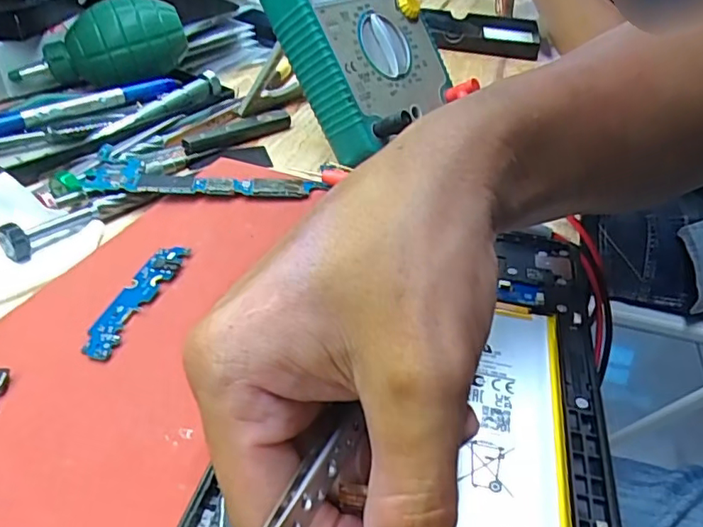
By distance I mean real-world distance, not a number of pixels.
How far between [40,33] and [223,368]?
39.4cm

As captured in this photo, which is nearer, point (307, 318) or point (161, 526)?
point (307, 318)

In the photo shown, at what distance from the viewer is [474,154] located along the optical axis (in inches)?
6.14

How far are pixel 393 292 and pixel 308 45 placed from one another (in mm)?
228

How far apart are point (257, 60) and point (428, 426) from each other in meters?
0.449

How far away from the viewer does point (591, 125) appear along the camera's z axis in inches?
7.46

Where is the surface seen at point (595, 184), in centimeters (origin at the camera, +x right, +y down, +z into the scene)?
(9.0, -2.9, 20.6)

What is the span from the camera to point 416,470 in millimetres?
128

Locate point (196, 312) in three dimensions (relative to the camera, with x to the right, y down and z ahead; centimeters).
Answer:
(-6.6, 2.1, 24.1)

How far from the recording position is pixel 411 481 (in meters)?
0.127

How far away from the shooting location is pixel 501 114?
0.543 feet

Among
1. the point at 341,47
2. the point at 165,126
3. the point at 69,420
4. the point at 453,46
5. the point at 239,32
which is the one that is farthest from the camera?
the point at 453,46

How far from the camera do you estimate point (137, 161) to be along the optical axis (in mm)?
334

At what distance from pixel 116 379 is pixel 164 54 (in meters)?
0.294

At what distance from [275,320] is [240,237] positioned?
158 mm

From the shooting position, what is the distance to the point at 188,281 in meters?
0.256

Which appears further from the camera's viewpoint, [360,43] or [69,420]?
[360,43]

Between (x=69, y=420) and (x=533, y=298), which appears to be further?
(x=533, y=298)

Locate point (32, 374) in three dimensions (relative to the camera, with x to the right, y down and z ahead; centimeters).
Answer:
(-11.6, 4.1, 20.7)

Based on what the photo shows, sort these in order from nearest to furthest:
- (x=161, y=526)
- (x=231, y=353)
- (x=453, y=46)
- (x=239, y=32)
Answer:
(x=231, y=353), (x=161, y=526), (x=239, y=32), (x=453, y=46)

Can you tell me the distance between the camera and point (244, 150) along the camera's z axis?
1.251 ft

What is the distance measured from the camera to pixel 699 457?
1.071 meters

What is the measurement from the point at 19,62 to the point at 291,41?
0.211m
